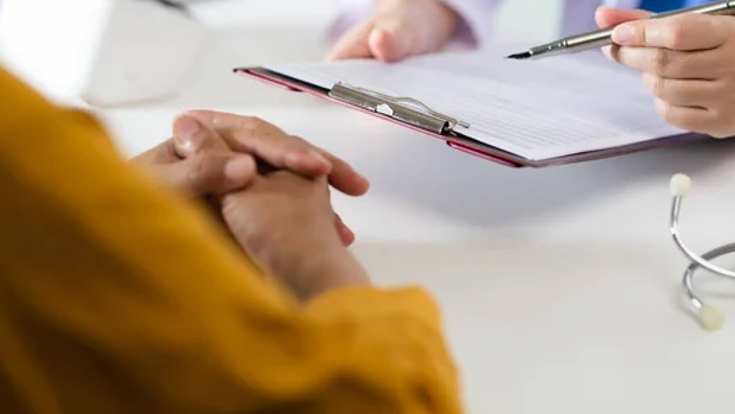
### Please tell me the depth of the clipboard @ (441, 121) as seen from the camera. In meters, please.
0.809

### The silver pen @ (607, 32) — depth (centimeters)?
86.2

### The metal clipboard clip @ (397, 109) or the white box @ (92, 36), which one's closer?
metal clipboard clip

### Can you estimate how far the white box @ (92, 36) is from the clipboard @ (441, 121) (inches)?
11.0

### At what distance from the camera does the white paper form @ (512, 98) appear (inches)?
35.4

